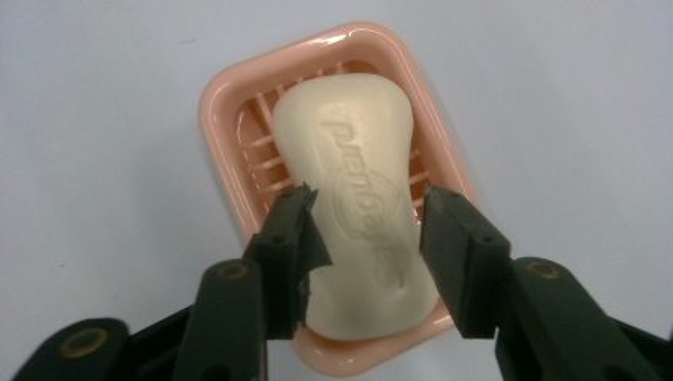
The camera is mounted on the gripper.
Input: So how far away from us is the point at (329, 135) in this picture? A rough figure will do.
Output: 122 millimetres
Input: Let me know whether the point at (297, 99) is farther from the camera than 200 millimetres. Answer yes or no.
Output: no
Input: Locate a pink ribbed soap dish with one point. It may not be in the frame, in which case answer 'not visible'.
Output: (218, 102)
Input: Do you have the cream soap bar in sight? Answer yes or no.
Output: yes
